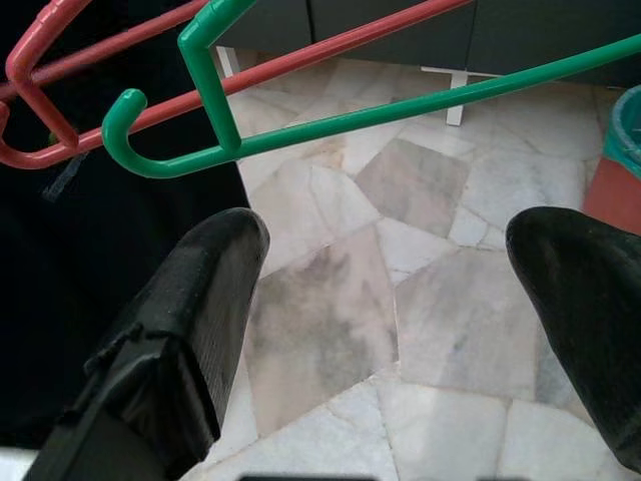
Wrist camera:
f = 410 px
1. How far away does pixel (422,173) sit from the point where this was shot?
Roughly 102.7 cm from the viewpoint.
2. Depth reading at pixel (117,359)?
Pixel (117,359) sits about 6.3 cm away.
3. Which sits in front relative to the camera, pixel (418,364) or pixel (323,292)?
Pixel (418,364) is nearer.
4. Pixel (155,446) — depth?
Close to 6.6 cm.
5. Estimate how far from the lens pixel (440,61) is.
Maybe 91.3 cm.
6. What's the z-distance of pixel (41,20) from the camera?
Roughly 15.3 cm.
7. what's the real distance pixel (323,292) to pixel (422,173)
They're about 40.7 cm apart.
